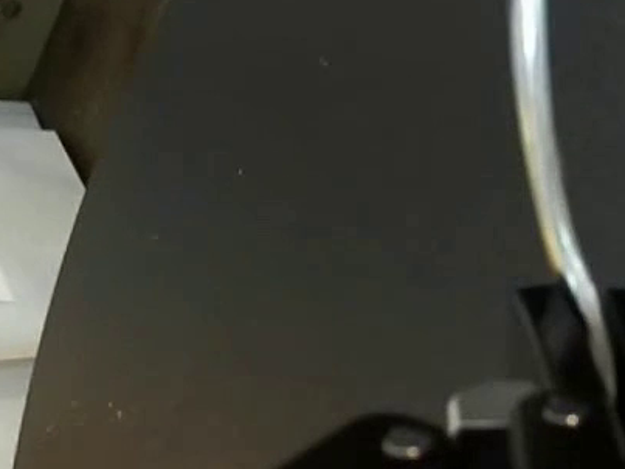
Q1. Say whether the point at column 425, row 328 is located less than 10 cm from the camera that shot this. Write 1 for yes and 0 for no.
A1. 0

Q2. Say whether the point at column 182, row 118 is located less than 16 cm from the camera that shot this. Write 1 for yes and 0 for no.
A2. 0

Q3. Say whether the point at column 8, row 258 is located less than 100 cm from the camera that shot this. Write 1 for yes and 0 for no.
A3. 0

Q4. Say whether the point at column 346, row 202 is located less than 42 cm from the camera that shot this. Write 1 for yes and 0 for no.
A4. 1

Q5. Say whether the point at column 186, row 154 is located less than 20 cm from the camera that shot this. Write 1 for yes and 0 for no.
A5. 0

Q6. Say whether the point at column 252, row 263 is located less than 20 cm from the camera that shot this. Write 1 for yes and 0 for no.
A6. 0

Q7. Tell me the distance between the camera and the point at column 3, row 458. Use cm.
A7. 168.7 cm

